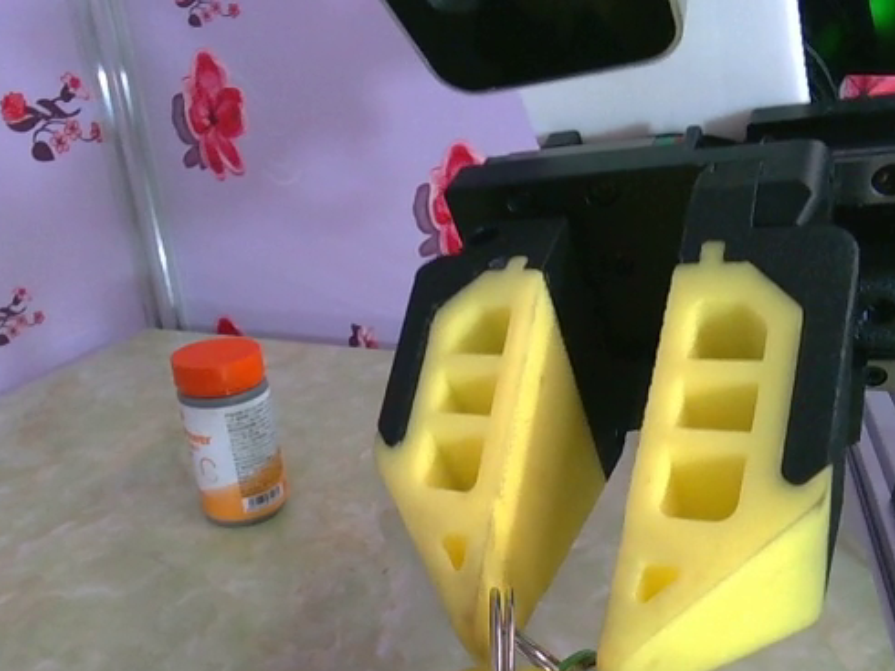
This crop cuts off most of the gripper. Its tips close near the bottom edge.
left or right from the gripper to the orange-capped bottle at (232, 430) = left
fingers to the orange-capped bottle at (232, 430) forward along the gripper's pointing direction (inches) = 12
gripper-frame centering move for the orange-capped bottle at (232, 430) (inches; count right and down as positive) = [-6, 5]
